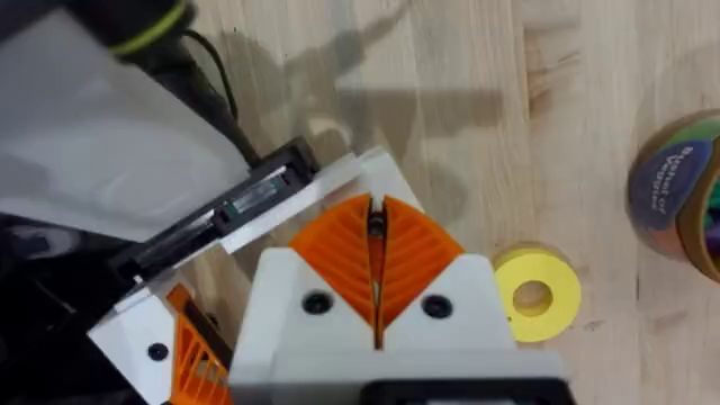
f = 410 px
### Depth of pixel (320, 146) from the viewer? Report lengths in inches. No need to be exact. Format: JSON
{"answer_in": 14}

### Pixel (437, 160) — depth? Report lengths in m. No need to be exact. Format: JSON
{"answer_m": 0.37}

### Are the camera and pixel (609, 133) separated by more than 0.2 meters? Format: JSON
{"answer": true}

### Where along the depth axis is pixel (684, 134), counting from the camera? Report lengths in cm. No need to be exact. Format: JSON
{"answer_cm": 33}

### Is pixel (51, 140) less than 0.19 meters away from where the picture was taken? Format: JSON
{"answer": true}

